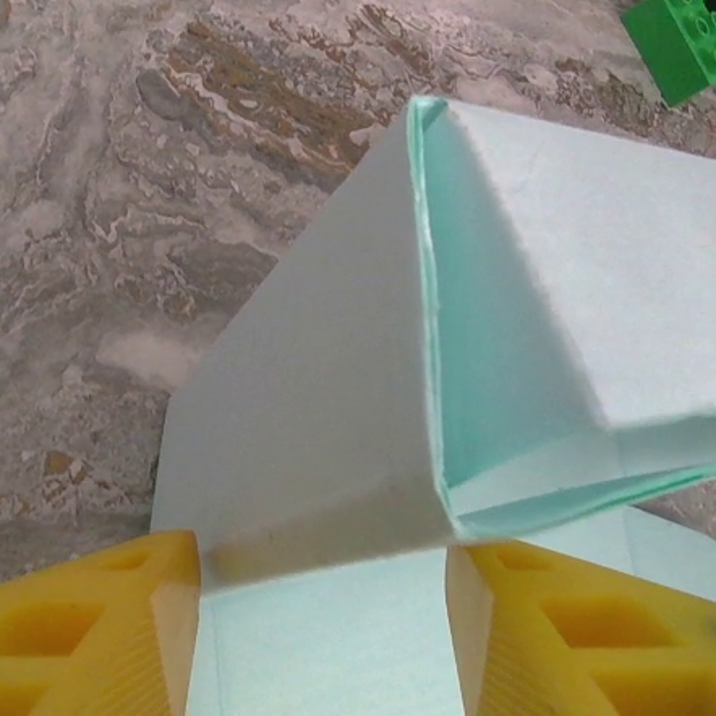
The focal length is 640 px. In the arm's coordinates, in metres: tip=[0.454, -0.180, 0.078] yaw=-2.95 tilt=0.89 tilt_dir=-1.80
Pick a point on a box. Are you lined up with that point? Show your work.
Box: at (321, 409)
Where the gripper would land if it went straight down: (204, 562)
Offset right in the picture ~ -0.010 m, after correcting for the viewing angle (in raw pixels, the point is right of the landing spot)
Offset up in the picture ~ 0.019 m
Picture right, in the arm's axes = (cos(yaw), sin(yaw)) = (cos(-2.95), sin(-2.95)) = (-0.982, -0.190)
Picture up, in the arm's axes = (-sin(yaw), cos(yaw)) = (0.190, -0.982)
Move = offset right * picture right + offset up * picture up = -0.010 * (-0.982, -0.190) + 0.019 * (0.190, -0.982) = (0.013, -0.017) m
Goal = tip + move = (0.454, -0.180) + (0.013, -0.017) = (0.467, -0.197) m
Distance to move = sqrt(0.013**2 + (-0.017)**2) = 0.021 m
Lined up (within 0.02 m)? 0.021 >= 0.02, so no
